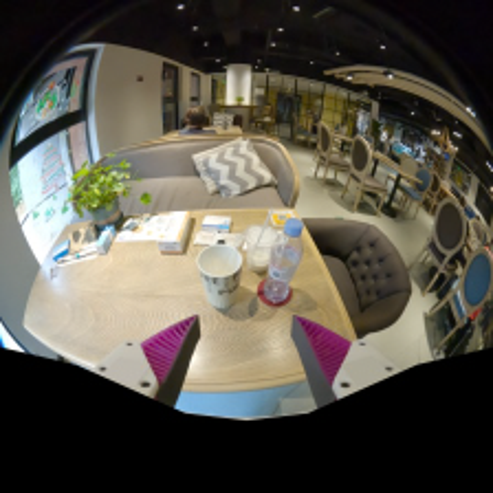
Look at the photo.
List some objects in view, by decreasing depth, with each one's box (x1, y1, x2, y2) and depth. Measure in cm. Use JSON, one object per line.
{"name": "wooden chair", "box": [293, 114, 310, 147], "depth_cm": 509.7}
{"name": "wooden chair", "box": [253, 103, 275, 128], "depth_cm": 425.6}
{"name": "chevron pillow", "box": [213, 112, 235, 128], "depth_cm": 316.2}
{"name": "wooden chair", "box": [315, 121, 350, 183], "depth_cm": 243.9}
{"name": "wooden chair", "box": [341, 136, 387, 216], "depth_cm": 181.0}
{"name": "gray sofa", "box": [103, 134, 299, 216], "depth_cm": 142.7}
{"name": "chevron pillow", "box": [191, 136, 242, 194], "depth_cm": 135.0}
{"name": "chevron pillow", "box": [202, 141, 277, 198], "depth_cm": 125.9}
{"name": "brown tufted armchair", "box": [304, 218, 412, 339], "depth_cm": 72.9}
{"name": "green potted plant", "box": [68, 154, 152, 227], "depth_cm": 48.5}
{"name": "white paper cup", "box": [196, 244, 242, 310], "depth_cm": 41.9}
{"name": "clear plastic bottle", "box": [264, 218, 304, 304], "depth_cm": 33.0}

